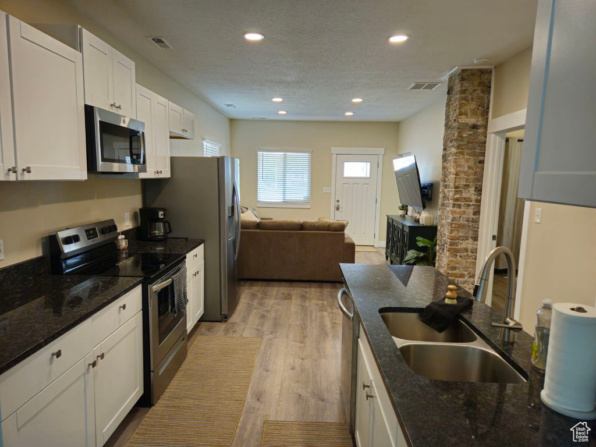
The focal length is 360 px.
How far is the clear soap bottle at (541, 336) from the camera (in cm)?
120.4
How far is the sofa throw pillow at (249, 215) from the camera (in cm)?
610.9
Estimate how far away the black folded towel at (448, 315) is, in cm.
172.9
